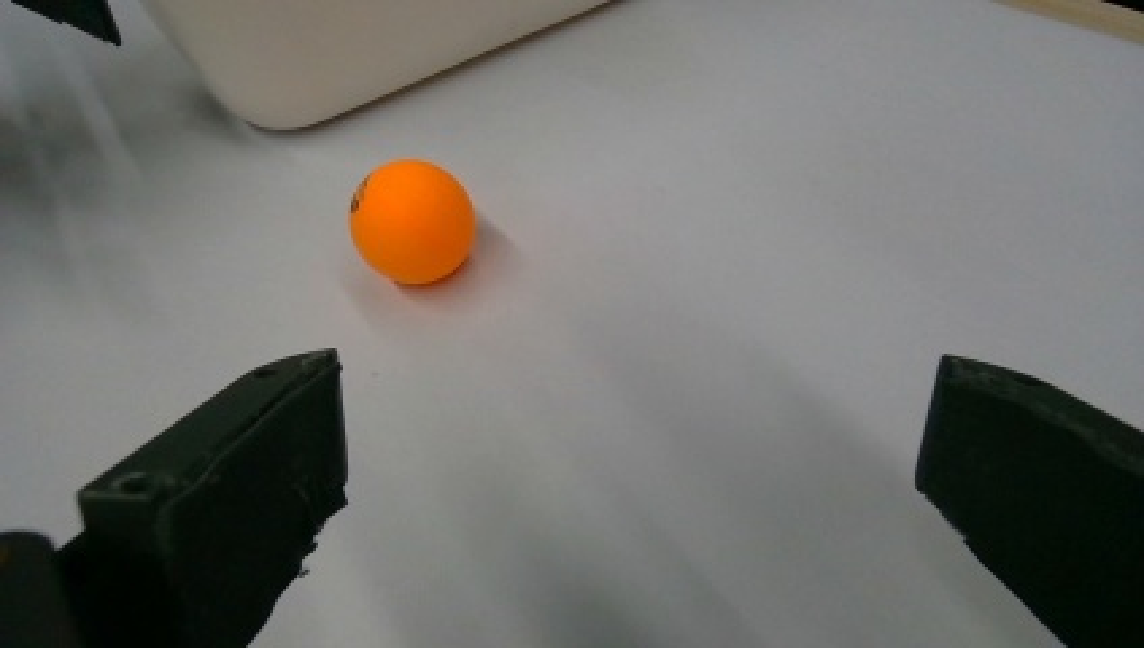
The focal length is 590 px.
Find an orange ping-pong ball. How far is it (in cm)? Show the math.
Position in the image: (411, 209)
Edge pixels: (412, 160), (412, 282)
Span in pixels = 282 - 160 = 122 px
Real span ≈ 3.8 cm
Depth = focal length · real span / span in pixels = 590 · 3.8 / 122 = 18.4 cm
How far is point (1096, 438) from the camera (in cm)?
6.7
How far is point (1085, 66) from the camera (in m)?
0.265
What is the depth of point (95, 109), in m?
0.289
